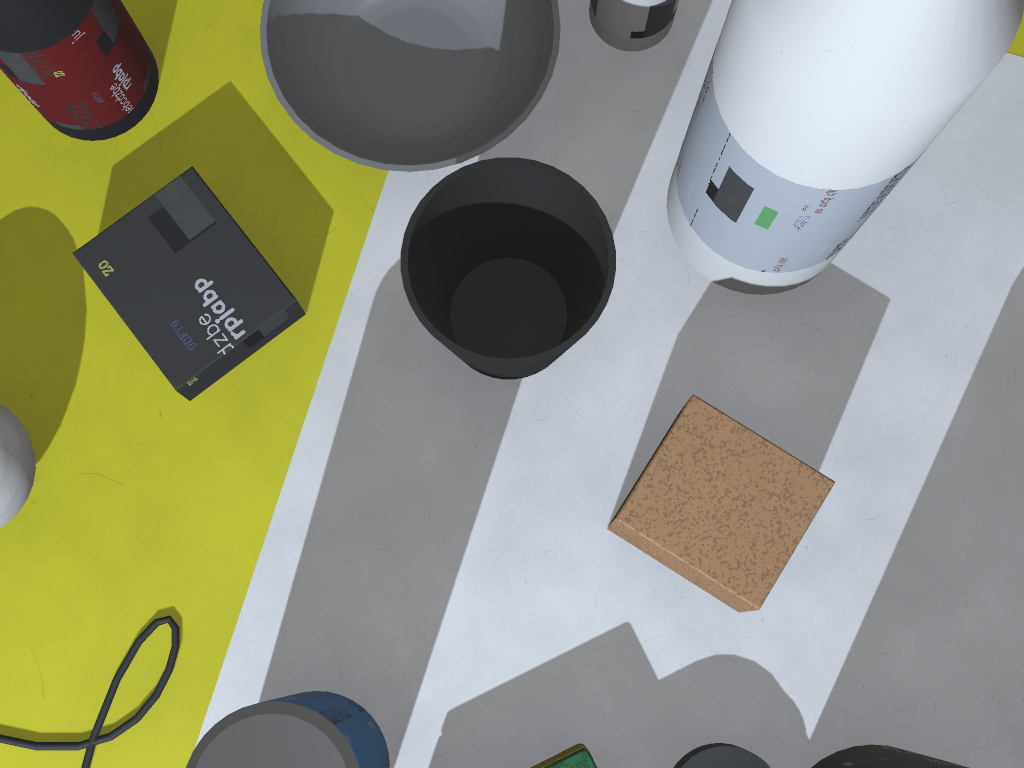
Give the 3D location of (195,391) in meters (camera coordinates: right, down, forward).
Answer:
(-0.147, 0.003, 0.640)

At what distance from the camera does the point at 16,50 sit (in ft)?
1.87

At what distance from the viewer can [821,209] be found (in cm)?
52.7

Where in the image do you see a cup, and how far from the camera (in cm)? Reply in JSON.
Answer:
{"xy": [508, 264], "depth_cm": 65.6}

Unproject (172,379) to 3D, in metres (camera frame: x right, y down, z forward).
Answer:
(-0.152, -0.002, 0.621)

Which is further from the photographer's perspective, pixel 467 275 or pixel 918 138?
pixel 467 275

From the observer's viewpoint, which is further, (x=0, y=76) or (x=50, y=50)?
(x=0, y=76)

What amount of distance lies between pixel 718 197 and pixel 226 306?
0.23 meters

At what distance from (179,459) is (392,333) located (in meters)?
0.12

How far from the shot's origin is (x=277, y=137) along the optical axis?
0.67m

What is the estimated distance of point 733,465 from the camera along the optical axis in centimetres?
58.8

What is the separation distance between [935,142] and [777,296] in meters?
0.11

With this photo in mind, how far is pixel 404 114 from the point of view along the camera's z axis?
0.67 m

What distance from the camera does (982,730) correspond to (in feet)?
2.04

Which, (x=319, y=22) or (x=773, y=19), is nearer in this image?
(x=773, y=19)

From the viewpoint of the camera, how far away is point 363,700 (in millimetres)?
623

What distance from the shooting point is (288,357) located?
2.139 feet

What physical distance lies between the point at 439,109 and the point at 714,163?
0.18 metres
